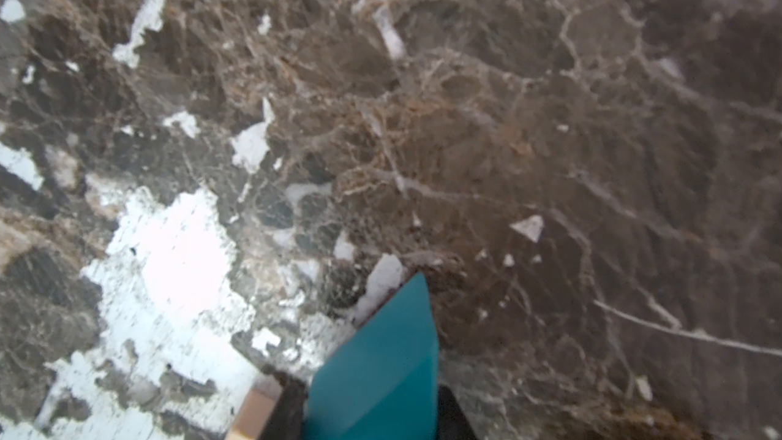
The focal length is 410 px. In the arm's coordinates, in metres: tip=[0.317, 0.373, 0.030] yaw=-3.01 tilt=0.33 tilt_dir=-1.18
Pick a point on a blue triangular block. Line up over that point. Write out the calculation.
Blue triangular block: pixel (377, 367)
Going straight down, the gripper lands at: (365, 412)
Gap right in the image ≈ 0.003 m
Gap up in the image ≈ 0.013 m
Image right, in the arm's axes = (cos(yaw), sin(yaw)) = (cos(-3.01), sin(-3.01)) = (-0.991, -0.131)
Image up, in the arm's axes = (-sin(yaw), cos(yaw)) = (0.131, -0.991)
Move = gap right · image right + gap up · image up = 0.003 · (-0.991, -0.131) + 0.013 · (0.131, -0.991) = (-0.001, -0.013) m
New position = tip + move = (0.317, 0.373) + (-0.001, -0.013) = (0.316, 0.360) m
Distance to move = √((-0.001)² + (-0.013)²) = 0.013 m
Lined up already (within 0.02 m)? 0.013 < 0.02, so yes
